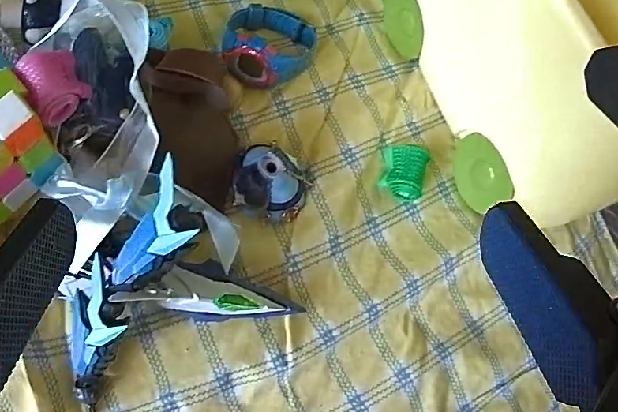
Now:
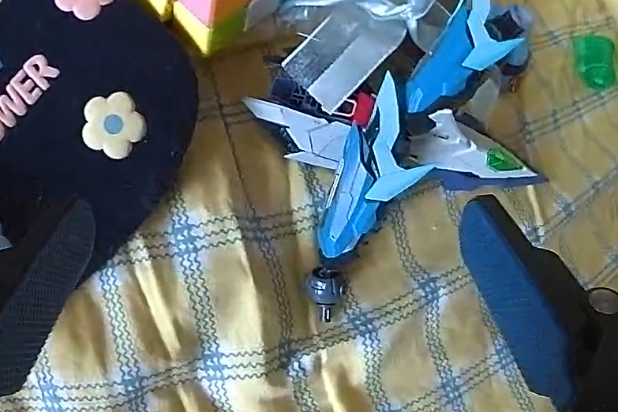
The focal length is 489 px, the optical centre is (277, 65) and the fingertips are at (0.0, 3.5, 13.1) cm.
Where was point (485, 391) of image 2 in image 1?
out of view
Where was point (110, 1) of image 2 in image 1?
out of view
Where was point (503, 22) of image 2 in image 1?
[184, 211]
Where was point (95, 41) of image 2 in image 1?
out of view
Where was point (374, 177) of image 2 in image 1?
[89, 330]
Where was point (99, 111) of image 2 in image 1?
out of view
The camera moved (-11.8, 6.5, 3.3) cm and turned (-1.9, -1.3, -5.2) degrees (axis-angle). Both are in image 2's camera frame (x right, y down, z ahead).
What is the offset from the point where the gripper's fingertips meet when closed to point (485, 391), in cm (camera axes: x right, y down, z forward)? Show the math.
Same point in image 1: out of view, so can't triangulate
Depth ≈ 15.2 cm
Right of the camera ≈ 8.4 cm
Down from the camera ≈ 13.2 cm
Offset = (right, down, depth) − fingertips = (8.4, 13.2, 15.2) − (0.0, 3.5, 13.1) = (8.4, 9.7, 2.1) cm
Is that point where the fingertips would close? no
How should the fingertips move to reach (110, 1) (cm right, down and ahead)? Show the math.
Same point in image 1: out of view, so can't triangulate
Depth ≈ 15.5 cm
Right of the camera ≈ -5.6 cm
Down from the camera ≈ -2.1 cm
Offset = (right, down, depth) − fingertips = (-5.6, -2.1, 15.5) − (0.0, 3.5, 13.1) = (-5.6, -5.6, 2.4) cm
Is that point where the fingertips would close? no
